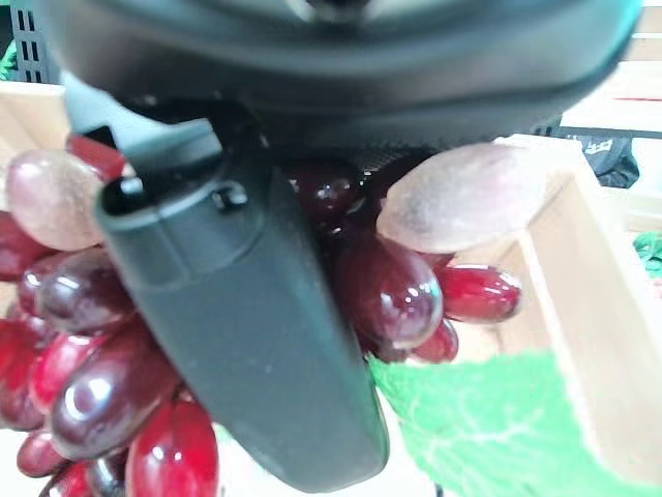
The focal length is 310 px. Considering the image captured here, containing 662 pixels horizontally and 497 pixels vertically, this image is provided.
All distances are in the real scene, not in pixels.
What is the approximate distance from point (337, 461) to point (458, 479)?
0.039 meters

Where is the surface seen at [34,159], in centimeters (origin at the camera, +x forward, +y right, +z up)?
(7.4, -7.0, 2.3)

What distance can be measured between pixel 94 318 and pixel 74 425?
2.1 centimetres

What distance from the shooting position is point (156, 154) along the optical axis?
50mm

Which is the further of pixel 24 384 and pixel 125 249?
pixel 24 384

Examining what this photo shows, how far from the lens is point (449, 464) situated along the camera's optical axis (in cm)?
9.0

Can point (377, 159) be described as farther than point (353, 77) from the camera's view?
Yes

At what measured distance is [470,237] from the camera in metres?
0.076

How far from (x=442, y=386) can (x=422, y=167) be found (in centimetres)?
5.8

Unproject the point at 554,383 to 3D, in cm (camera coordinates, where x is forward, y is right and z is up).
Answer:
(8.0, 5.8, -3.2)

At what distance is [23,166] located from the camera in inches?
2.90

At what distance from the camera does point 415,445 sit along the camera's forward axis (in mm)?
91

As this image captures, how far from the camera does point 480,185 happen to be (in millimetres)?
69

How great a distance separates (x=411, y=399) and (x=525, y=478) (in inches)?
2.95

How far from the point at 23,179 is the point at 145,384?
56mm

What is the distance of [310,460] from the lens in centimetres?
8.3

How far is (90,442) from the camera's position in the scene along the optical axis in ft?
0.207

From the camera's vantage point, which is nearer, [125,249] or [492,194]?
[125,249]

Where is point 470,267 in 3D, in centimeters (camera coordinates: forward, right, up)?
(9.9, 4.5, -0.3)

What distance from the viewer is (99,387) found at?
0.213ft

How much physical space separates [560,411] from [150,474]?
89 millimetres
